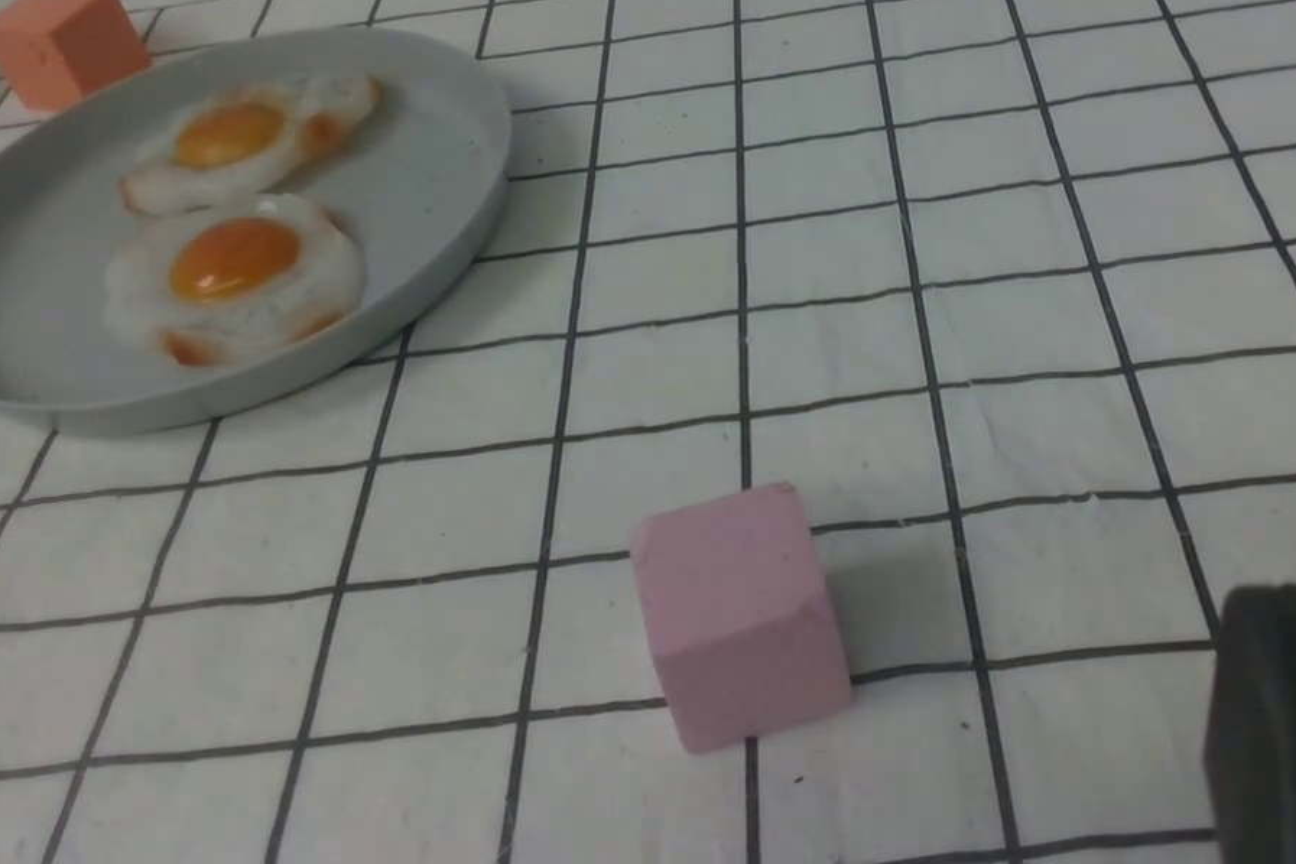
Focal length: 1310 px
The pink cube has a width of 35 millimeters.
Judging by eye, the pink cube is 243 millimeters from the camera.
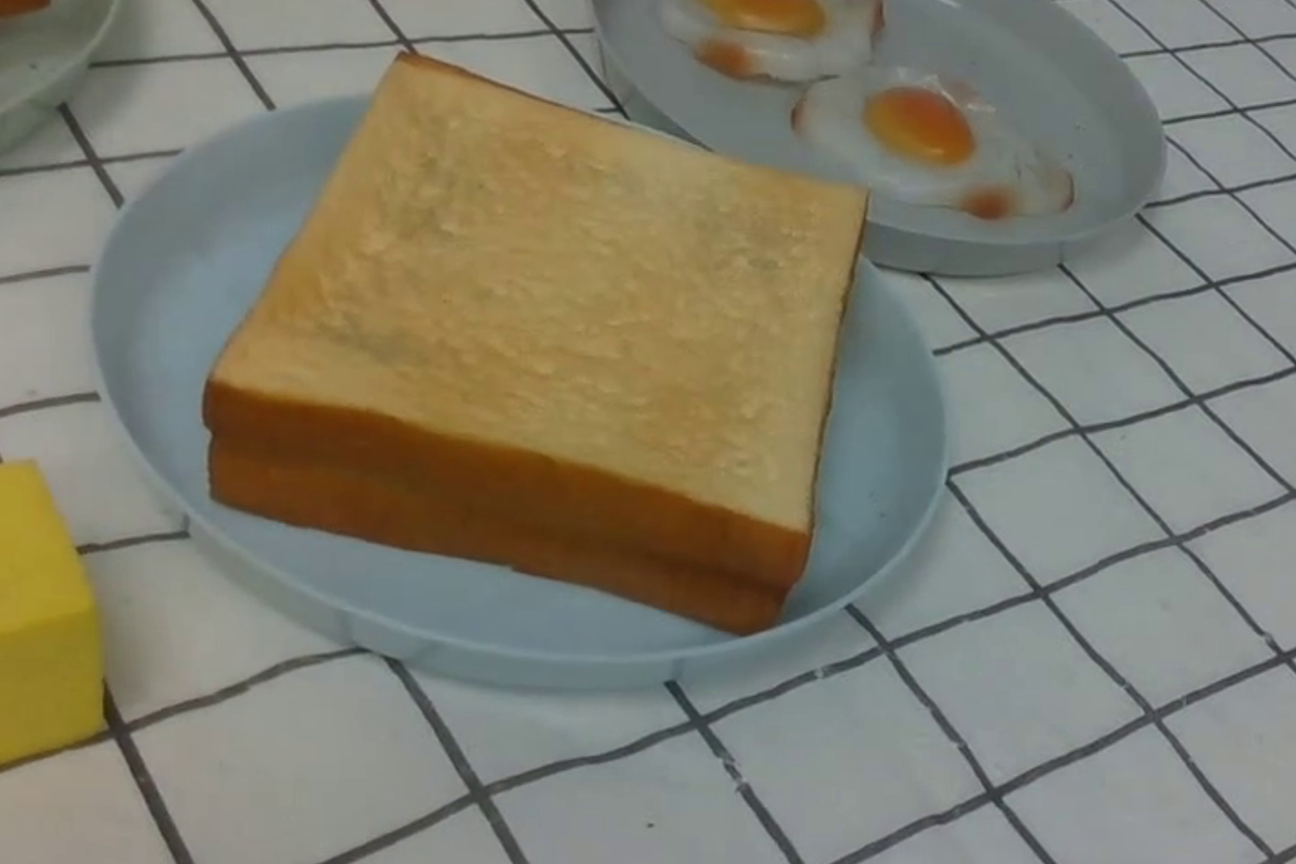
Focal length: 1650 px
The sandwich has a width of 120 millimeters.
Judging by eye, the sky-blue plate is 371 millimeters from the camera.
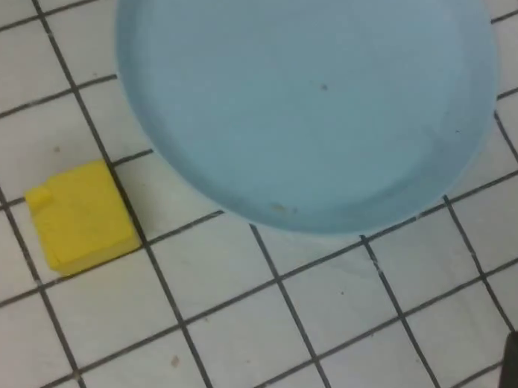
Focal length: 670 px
The yellow block has a width of 36 millimeters.
Judging by eye, the yellow block is 275 millimeters from the camera.
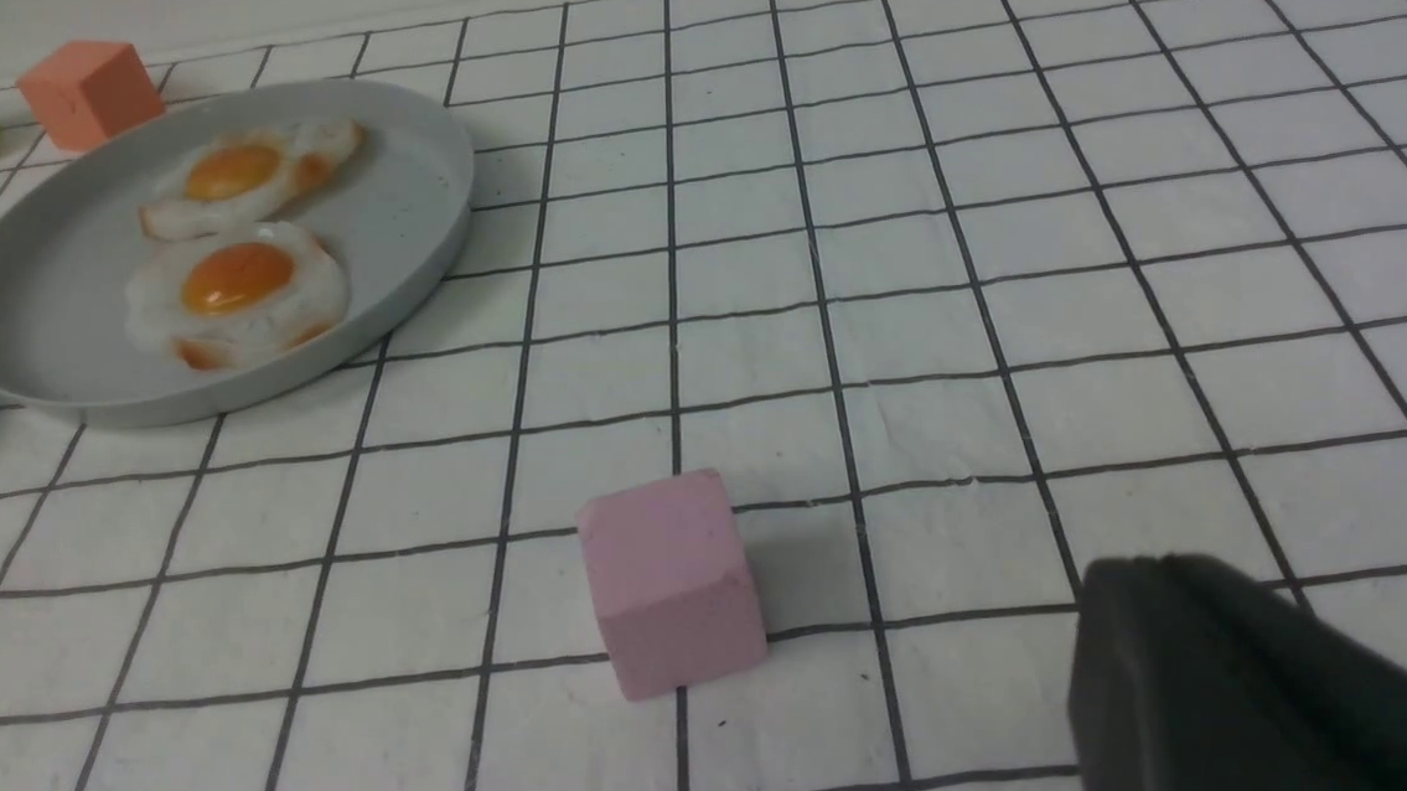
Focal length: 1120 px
Judging by eye, the pink cube is 242 millimeters from the camera.
